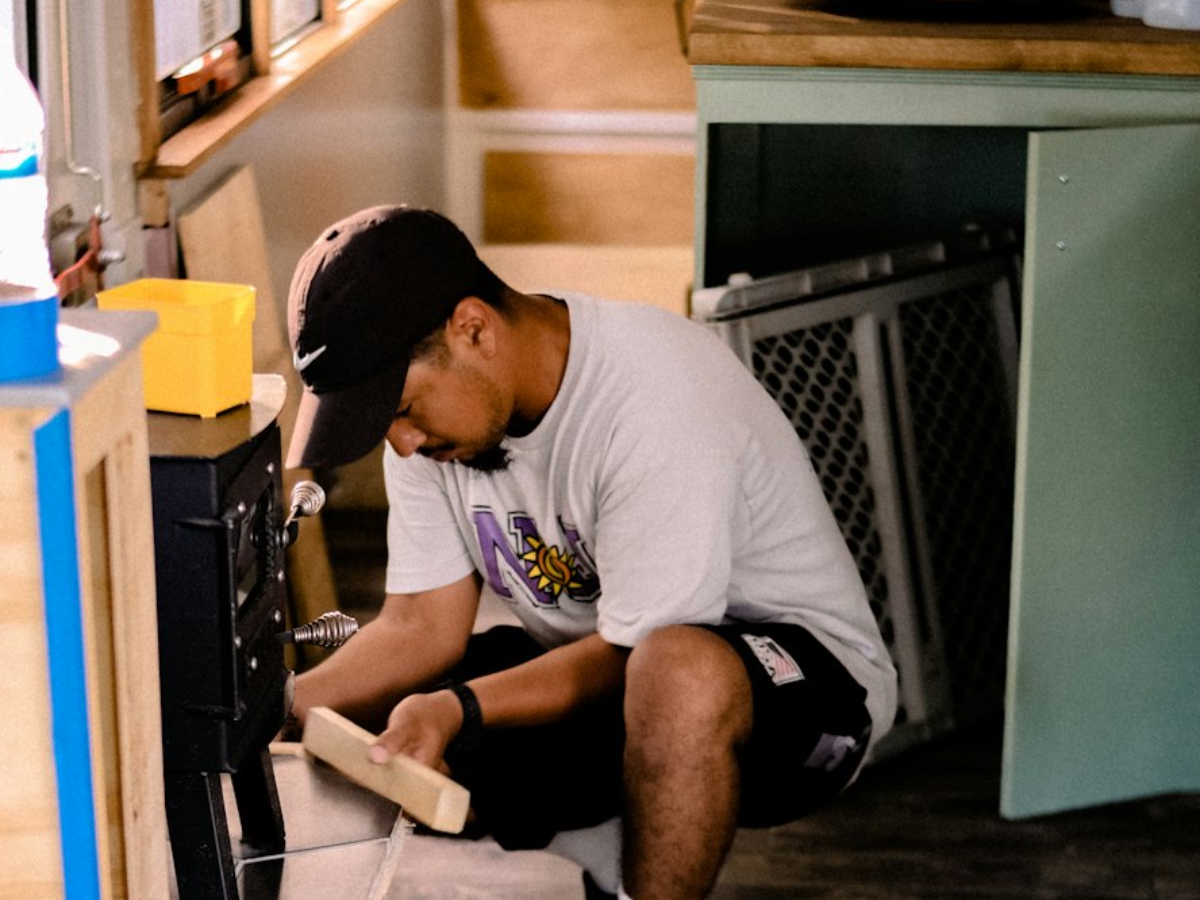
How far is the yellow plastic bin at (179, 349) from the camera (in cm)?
195.0
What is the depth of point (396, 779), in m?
2.43
